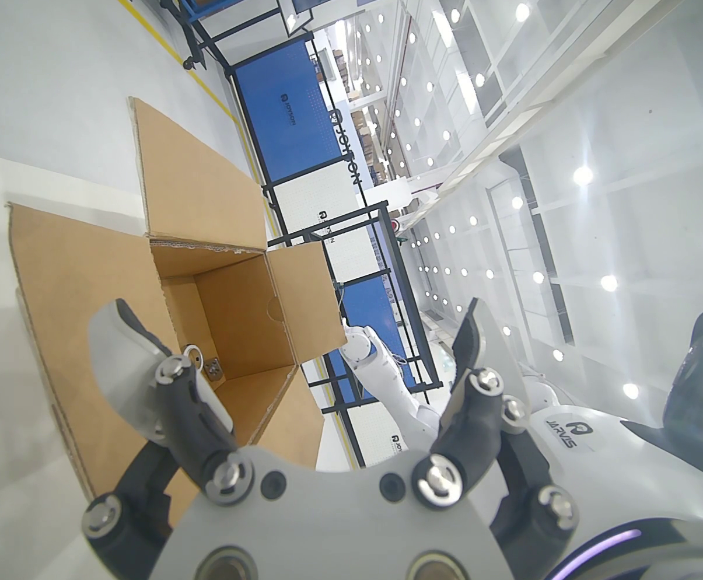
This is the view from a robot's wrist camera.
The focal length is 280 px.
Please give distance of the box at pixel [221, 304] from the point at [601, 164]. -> It's about 4.69 m.
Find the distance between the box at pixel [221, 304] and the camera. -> Somewhere near 0.53 m.
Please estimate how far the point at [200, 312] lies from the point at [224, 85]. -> Straight line: 3.56 m.
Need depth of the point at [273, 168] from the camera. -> About 3.29 m.
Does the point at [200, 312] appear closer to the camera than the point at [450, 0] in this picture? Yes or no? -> Yes
